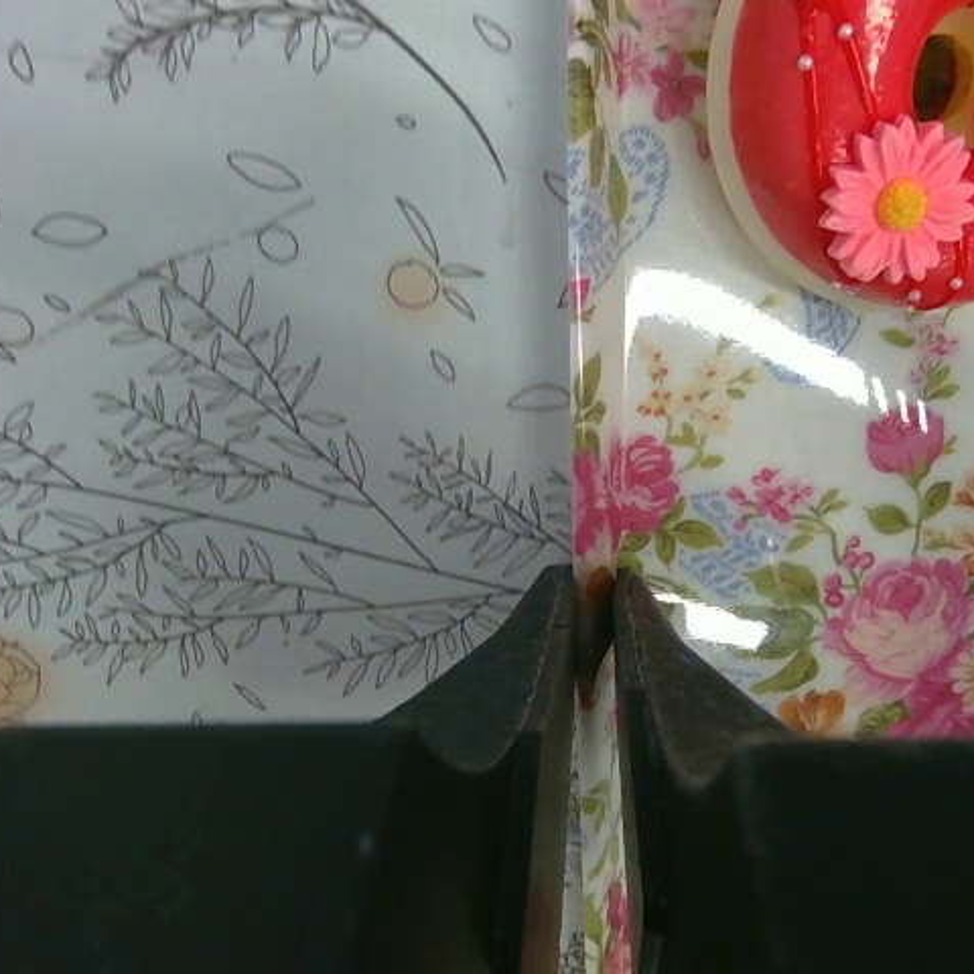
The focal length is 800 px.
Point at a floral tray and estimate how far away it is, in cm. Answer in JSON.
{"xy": [895, 577], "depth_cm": 15.9}
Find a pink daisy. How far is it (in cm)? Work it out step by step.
Location: (899, 203)
Edge pixels: (844, 268), (950, 135)
Span in pixels = √((950 - 844)² + (268 - 135)²) = 170 px
Real span ≈ 2.2 cm
Depth = focal length · real span / span in pixels = 800 · 2.2 / 170 = 10.4 cm
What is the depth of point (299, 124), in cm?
12.5
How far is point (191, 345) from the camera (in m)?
0.13
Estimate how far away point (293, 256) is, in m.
0.13
